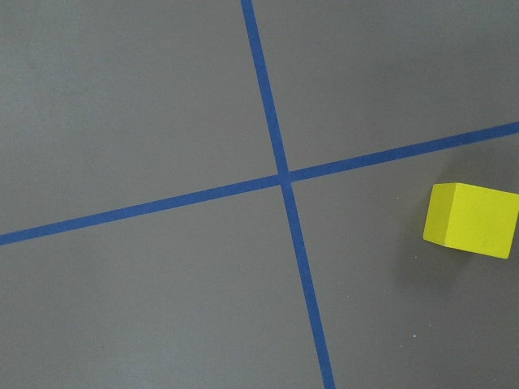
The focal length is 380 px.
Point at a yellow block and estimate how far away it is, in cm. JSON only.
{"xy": [471, 218], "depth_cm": 28.8}
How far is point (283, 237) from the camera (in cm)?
35.0
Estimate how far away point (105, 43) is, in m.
0.357
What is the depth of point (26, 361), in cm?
37.3
